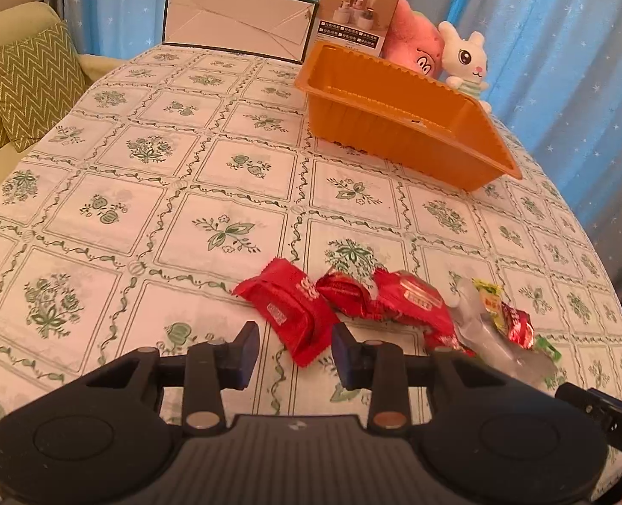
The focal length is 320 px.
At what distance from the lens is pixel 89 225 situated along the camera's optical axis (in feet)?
0.64

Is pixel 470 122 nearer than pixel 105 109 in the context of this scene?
No

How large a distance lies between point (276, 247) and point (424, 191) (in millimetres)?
191

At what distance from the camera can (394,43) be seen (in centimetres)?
50.5

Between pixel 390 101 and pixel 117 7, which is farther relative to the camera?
pixel 117 7

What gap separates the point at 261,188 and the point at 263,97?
0.18m

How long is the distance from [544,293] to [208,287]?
33.5 cm

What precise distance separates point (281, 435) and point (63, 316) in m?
0.17

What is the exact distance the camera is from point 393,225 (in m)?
0.28

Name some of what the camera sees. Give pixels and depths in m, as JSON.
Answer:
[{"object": "large red packet", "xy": [292, 308], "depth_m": 0.175}]

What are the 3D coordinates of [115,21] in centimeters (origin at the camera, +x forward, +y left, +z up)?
(78.0, 71.8, 86.9)

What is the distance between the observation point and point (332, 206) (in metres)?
0.28

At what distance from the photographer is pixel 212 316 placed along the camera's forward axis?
18.3cm

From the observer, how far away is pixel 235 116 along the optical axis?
33.5 cm

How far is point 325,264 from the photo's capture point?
9.10 inches

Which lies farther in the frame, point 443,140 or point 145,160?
point 443,140

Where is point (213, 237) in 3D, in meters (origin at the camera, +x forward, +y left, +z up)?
(0.221, 0.069, 0.011)

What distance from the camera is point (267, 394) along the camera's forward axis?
163mm
